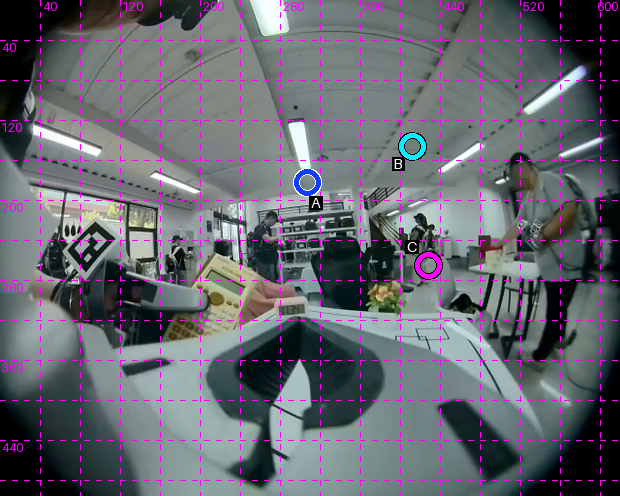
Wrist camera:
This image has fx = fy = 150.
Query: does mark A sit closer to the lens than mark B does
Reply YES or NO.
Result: NO
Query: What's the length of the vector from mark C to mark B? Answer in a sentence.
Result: The distance of mark C from mark B is about 2.79 metres.
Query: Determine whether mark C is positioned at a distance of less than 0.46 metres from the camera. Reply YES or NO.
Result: NO
